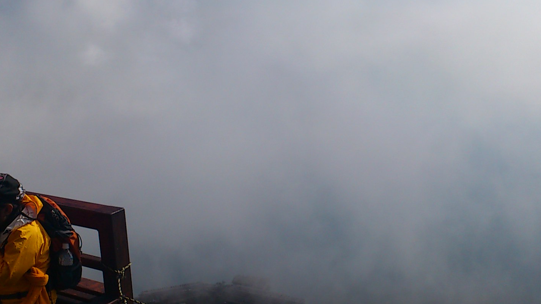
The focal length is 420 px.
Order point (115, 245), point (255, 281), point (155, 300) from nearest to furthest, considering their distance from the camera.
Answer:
point (115, 245)
point (155, 300)
point (255, 281)

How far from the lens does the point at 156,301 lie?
53.3 feet

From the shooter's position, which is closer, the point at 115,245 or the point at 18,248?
the point at 18,248

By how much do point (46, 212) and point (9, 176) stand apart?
15.0 inches

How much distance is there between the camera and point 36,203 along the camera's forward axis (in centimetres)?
317

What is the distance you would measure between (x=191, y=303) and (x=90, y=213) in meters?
13.1

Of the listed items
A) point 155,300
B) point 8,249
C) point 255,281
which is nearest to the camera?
point 8,249

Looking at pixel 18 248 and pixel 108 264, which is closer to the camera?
pixel 18 248

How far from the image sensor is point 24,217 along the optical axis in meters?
2.98

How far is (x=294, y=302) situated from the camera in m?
19.2

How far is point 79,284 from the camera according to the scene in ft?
13.1

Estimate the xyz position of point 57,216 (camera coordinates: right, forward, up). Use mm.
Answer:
(-1660, 3200, -502)

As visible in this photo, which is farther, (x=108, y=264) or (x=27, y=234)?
(x=108, y=264)

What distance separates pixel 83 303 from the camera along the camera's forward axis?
364 cm

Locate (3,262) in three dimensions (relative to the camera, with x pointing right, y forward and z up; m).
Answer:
(-1.86, 2.85, -0.77)

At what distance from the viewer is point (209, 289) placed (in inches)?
758

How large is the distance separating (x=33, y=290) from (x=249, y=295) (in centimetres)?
1726

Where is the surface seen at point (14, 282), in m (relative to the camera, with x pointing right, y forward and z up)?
(-1.84, 2.93, -0.94)

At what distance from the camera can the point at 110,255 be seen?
3.54 metres

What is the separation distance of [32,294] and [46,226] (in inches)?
19.9

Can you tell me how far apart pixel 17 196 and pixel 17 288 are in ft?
2.26

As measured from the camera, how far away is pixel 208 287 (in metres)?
19.7

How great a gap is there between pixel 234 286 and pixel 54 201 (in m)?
18.4
